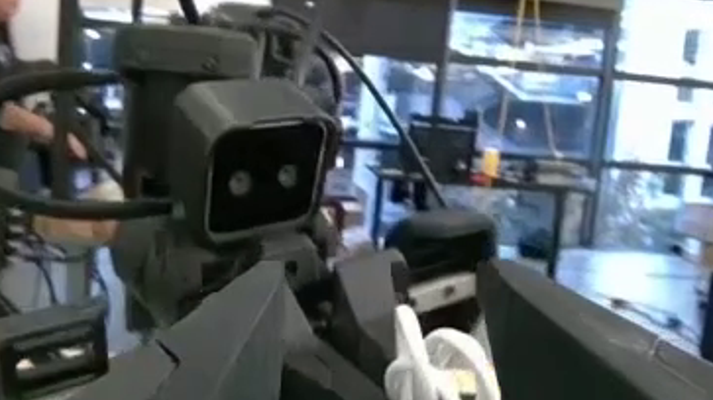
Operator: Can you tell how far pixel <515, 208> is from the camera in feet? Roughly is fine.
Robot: Approx. 14 ft
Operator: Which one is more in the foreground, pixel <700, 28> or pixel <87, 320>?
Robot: Pixel <87, 320>
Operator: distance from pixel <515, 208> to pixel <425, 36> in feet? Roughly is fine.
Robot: Approx. 4 ft
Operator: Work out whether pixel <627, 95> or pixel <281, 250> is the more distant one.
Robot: Pixel <627, 95>
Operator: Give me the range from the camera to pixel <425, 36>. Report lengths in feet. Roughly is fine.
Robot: Approx. 13 ft
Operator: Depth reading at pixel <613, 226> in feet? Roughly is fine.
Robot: Approx. 15 ft
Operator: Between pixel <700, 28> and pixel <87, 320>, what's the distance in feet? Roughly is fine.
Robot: Approx. 16 ft
